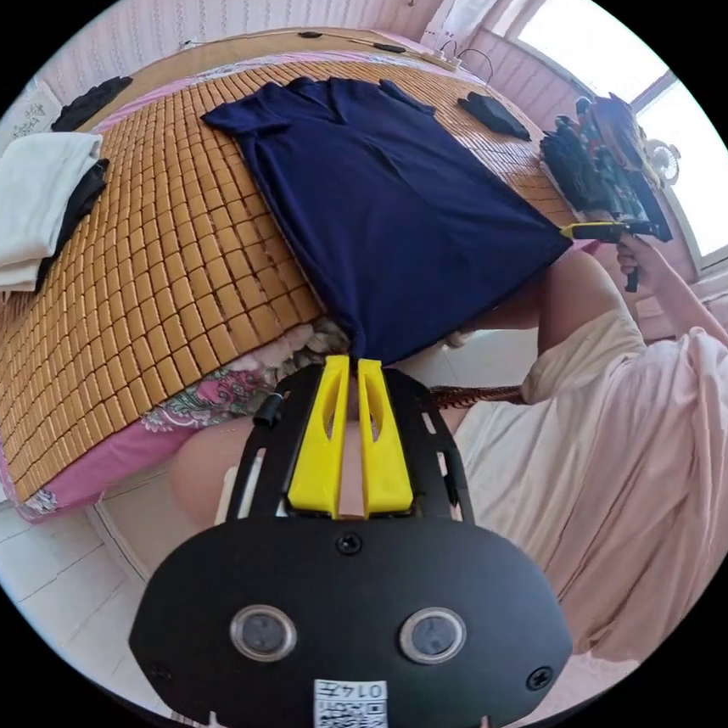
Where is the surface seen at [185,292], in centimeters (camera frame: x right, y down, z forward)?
(-23.8, -9.4, 25.7)

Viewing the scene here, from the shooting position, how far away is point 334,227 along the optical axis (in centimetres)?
31.5

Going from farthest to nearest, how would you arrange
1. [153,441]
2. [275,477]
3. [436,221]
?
1. [436,221]
2. [153,441]
3. [275,477]

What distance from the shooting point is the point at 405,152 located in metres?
0.385

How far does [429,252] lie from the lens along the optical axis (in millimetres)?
353

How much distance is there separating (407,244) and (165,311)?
368 millimetres

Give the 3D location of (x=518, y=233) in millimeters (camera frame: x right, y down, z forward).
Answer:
(343, -284, 417)

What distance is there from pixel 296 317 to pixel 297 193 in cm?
20.6

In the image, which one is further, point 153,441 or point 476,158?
point 476,158

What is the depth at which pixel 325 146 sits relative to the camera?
32.8 centimetres

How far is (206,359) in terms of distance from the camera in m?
0.256

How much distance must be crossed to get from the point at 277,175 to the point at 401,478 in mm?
423

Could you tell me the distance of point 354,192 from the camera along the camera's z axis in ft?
1.088

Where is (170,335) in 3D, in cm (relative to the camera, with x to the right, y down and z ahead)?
(-25.0, -3.5, 24.6)

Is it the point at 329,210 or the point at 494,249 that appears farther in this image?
the point at 494,249

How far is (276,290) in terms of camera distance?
287 millimetres

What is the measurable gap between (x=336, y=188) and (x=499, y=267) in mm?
336

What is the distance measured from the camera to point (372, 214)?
33.4 centimetres

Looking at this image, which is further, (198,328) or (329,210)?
(329,210)

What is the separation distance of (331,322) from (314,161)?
0.296 meters

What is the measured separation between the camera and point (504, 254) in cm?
40.4

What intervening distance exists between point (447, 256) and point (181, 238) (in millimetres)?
424

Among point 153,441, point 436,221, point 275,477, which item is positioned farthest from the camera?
point 436,221
